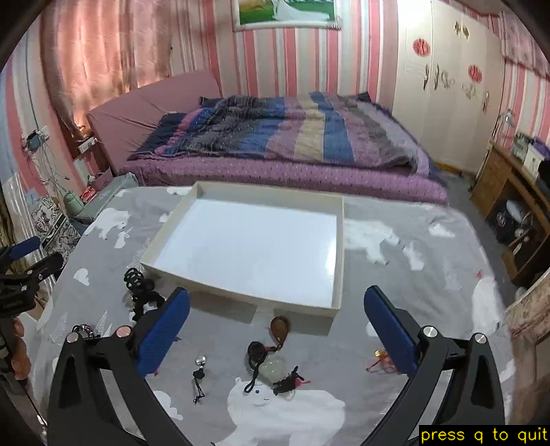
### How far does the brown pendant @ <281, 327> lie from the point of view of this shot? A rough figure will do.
The image puts the brown pendant @ <281, 327> at a depth of 266 millimeters.

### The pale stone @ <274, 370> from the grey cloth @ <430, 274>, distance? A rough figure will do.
A string stretched from the pale stone @ <274, 370> to the grey cloth @ <430, 274> would measure 309 millimeters.

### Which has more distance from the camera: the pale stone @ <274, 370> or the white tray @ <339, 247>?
Checking the white tray @ <339, 247> against the pale stone @ <274, 370>, the farther from the camera turns out to be the white tray.

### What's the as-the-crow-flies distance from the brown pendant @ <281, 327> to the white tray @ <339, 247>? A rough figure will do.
The white tray @ <339, 247> lies at a distance from the brown pendant @ <281, 327> of about 166 millimeters.

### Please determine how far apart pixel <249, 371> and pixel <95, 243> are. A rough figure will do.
The distance separating pixel <249, 371> and pixel <95, 243> is roughly 465 millimeters.

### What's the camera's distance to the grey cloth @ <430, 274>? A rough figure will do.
The grey cloth @ <430, 274> lies at roughly 302 millimeters from the camera.

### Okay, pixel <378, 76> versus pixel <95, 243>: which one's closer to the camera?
Looking at pixel <378, 76> and pixel <95, 243>, what sits nearer the lens is pixel <95, 243>.

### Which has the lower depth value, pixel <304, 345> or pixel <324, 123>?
Between pixel <304, 345> and pixel <324, 123>, the one that comes first in depth is pixel <304, 345>.

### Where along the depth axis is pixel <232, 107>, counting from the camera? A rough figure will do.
In this image, the depth of pixel <232, 107> is roughly 1647 millimeters.

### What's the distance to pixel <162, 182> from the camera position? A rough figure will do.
From the lens, pixel <162, 182> is about 1225 millimeters away.

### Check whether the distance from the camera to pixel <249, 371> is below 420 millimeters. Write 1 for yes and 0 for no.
1

